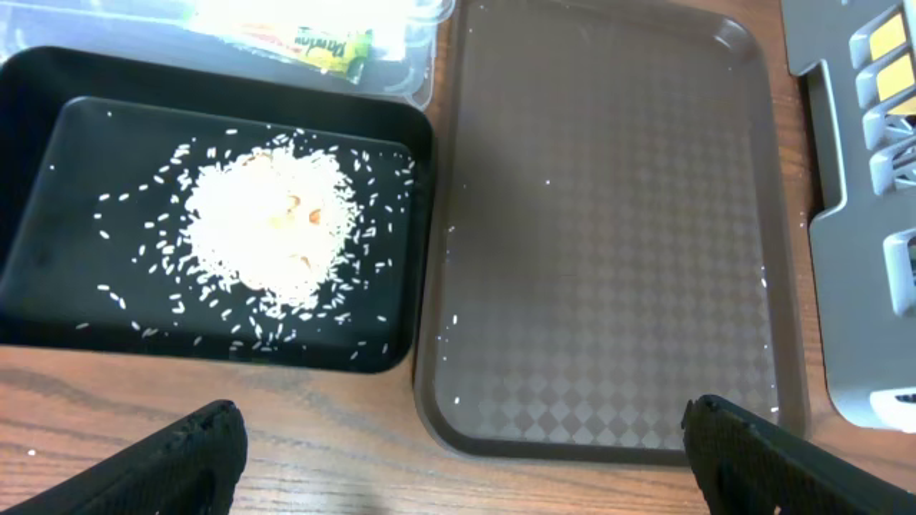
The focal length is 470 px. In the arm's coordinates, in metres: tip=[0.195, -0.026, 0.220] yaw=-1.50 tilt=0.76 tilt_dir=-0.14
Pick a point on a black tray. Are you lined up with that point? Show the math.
Black tray: pixel (43, 143)
Where the gripper would land, going straight down: (392, 401)
Offset right in the image ~ -0.244 m
Offset up in the image ~ 0.166 m
Image right, in the arm's axes = (cos(yaw), sin(yaw)) = (cos(-1.50), sin(-1.50)) = (0.071, -0.997)
Image up, in the arm's axes = (-sin(yaw), cos(yaw)) = (0.997, 0.071)
Move = offset right * image right + offset up * image up = -0.244 * (0.071, -0.997) + 0.166 * (0.997, 0.071) = (0.148, 0.255) m
New position = tip + move = (0.195, -0.026) + (0.148, 0.255) = (0.343, 0.229) m
Distance to move = sqrt(0.148**2 + 0.255**2) = 0.295 m
Lined up (within 0.02 m)? 0.295 >= 0.02, so no
